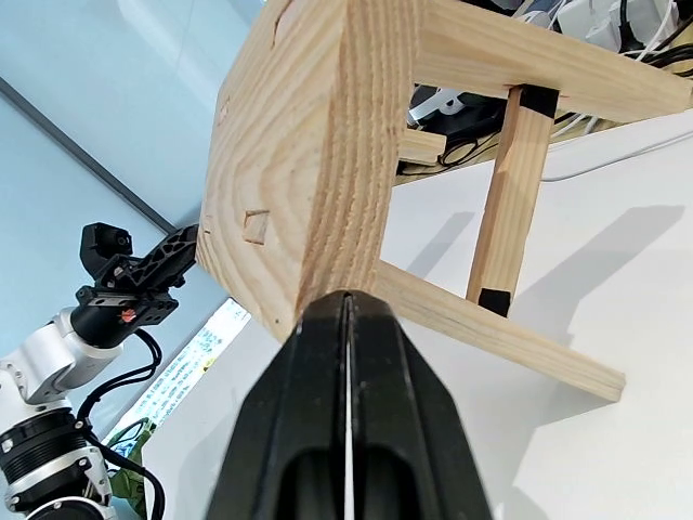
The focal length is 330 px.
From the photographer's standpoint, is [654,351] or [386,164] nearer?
[386,164]

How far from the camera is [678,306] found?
221 millimetres

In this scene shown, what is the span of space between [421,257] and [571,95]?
291 millimetres

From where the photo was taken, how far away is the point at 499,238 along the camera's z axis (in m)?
0.172

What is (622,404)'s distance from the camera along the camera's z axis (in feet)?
0.668

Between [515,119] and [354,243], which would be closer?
[354,243]

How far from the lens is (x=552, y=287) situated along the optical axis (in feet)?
0.964

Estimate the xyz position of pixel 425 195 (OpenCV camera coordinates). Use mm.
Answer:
(138, -148, 575)

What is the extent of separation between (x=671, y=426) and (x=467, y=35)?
0.232m

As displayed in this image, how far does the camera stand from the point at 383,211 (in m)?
0.112

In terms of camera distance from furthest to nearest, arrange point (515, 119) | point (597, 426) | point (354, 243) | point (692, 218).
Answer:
1. point (692, 218)
2. point (597, 426)
3. point (515, 119)
4. point (354, 243)

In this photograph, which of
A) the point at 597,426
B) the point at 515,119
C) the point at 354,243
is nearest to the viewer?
the point at 354,243

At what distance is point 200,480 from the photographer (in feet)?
1.452

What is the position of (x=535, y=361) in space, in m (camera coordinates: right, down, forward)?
(0.096, 0.041, 0.167)

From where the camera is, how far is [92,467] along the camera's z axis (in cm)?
31.6

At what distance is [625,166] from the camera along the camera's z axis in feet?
1.085

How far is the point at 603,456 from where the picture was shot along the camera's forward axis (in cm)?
19.2

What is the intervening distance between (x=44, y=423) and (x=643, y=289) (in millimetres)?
528

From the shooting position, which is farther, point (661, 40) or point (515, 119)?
point (661, 40)

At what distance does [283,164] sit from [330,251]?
0.146ft

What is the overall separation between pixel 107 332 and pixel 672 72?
2.149ft

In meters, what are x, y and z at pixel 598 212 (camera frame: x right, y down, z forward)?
(0.242, -0.064, 0.316)

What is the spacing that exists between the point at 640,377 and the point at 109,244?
430 mm
